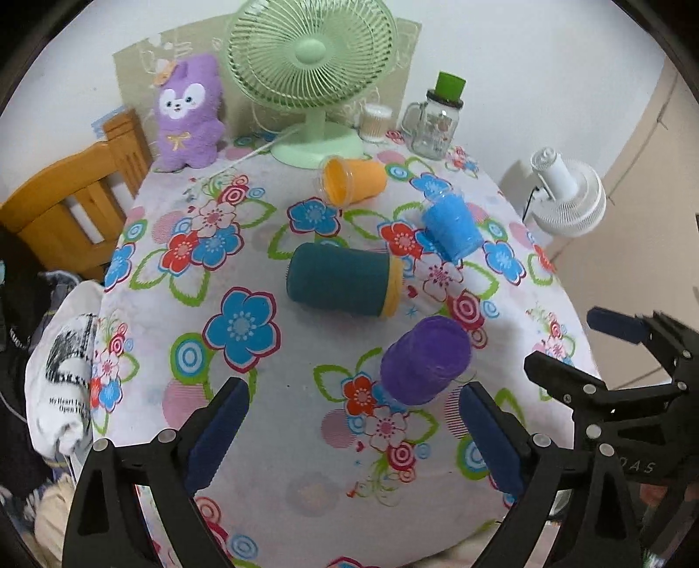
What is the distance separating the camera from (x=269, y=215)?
0.346 meters

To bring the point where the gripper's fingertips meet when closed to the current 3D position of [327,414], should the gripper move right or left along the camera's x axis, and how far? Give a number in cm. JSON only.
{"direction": "left", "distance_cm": 2.3}

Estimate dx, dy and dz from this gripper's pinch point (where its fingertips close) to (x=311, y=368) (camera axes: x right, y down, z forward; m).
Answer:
(-0.039, 0.028, 0.125)

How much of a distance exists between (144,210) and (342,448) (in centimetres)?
45.9

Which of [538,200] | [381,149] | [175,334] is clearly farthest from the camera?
[538,200]

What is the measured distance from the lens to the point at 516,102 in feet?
1.557

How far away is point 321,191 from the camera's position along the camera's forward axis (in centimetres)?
38.2

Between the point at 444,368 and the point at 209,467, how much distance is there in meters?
0.169

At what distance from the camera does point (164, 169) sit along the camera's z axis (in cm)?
37.5

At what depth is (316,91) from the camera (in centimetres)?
26.6

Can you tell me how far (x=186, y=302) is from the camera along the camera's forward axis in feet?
0.885

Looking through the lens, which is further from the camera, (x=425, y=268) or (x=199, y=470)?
(x=425, y=268)

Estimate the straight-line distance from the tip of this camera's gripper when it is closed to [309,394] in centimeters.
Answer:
13.0

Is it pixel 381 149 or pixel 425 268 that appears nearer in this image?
pixel 425 268

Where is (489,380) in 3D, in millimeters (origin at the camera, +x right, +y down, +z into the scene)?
(158, 87, 269)

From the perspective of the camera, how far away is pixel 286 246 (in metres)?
0.323

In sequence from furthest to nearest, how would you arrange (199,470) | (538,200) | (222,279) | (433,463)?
(538,200) > (222,279) > (433,463) > (199,470)

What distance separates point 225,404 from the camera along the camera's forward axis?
0.291ft

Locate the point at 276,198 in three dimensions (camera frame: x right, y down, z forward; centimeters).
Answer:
(-11.1, -15.7, 36.5)

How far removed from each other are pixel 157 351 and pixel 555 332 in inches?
20.56

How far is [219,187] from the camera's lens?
368 millimetres

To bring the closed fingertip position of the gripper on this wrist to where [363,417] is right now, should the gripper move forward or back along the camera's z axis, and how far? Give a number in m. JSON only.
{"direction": "forward", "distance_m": 0.108}

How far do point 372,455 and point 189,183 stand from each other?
19.12 inches

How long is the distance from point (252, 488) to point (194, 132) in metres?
0.515

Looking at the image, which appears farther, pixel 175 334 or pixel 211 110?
pixel 211 110

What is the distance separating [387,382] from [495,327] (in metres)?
0.167

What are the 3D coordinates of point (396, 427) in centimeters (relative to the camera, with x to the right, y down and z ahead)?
(4.3, 11.9, 23.7)
